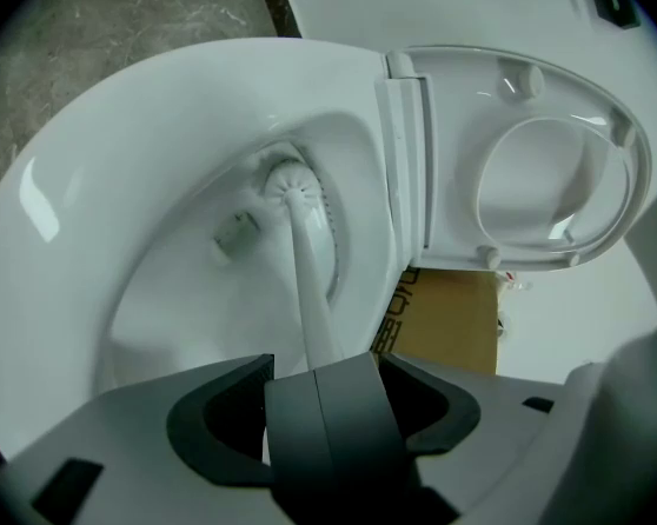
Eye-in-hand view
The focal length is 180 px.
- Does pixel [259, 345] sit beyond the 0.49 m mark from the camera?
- Nope
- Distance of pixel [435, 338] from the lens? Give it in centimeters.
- Somewhere near 29.4 cm.
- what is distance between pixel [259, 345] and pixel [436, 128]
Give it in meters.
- My estimate is 0.444 m.
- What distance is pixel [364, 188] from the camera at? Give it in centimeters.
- 24.3 cm or so.
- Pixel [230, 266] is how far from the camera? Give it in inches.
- Roughly 13.1 in from the viewpoint.
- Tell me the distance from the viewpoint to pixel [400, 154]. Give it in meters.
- I'd say 0.205 m.
